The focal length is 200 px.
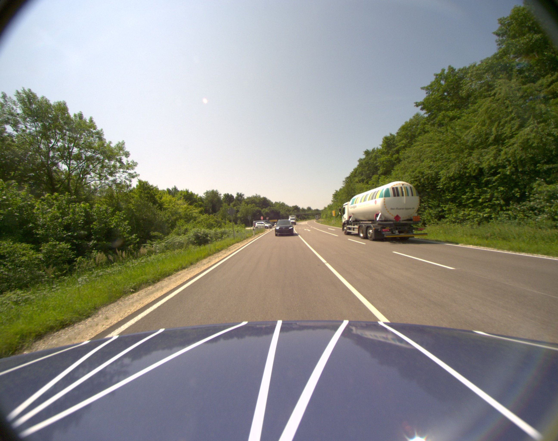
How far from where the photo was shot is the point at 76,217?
8592 mm

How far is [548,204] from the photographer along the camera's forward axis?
1037 centimetres

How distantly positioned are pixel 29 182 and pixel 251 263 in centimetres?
2096

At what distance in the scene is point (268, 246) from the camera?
13.1 metres

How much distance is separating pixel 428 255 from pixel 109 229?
51.6 feet

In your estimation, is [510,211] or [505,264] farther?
[510,211]

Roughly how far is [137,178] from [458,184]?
2766cm

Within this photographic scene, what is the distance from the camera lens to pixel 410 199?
9613 millimetres

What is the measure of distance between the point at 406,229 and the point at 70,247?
15763mm

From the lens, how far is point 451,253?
8.51m

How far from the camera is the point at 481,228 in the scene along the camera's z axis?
482 inches

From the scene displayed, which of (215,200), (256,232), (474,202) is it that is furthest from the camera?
(215,200)

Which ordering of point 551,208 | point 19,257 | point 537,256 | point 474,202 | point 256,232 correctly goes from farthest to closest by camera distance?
point 256,232
point 474,202
point 551,208
point 537,256
point 19,257

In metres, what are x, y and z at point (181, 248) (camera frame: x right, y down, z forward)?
(-6.49, 1.68, 12.93)

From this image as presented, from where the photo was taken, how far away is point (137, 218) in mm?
14265

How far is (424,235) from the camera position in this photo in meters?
10.1

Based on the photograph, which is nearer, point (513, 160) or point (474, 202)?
point (513, 160)

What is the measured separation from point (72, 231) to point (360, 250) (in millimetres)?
13305

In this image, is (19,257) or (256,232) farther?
(256,232)

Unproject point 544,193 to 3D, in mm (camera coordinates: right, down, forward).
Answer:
(14053, -1540, 10413)

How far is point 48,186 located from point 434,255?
24600 millimetres

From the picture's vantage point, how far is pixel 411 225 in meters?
10.2

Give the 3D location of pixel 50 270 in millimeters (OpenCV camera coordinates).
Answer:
(-8258, 1708, 7059)
